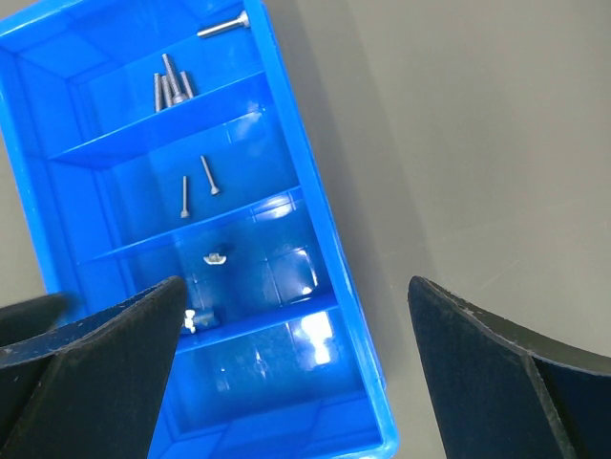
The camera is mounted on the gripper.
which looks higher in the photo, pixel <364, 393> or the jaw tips The jaw tips are higher in the photo.
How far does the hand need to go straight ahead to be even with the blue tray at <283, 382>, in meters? 0.024 m forward.
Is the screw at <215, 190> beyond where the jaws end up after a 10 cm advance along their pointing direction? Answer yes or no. Yes
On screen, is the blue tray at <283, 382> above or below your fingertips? The blue tray at <283, 382> appears below the fingertips in the picture.
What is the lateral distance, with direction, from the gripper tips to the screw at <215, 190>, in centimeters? Should be 7.1 cm left.
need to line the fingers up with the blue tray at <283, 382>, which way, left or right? Pretty sure it's left.
